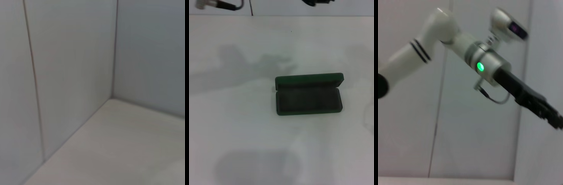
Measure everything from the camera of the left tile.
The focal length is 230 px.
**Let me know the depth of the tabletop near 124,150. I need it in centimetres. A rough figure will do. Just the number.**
66

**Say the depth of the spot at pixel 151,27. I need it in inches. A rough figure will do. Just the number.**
28

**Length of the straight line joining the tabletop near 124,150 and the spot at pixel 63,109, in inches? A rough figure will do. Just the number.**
8

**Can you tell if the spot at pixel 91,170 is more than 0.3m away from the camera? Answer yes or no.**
Yes

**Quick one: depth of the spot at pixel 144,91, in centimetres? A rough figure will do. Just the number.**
82

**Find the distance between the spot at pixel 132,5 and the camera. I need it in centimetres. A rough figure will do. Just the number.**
72

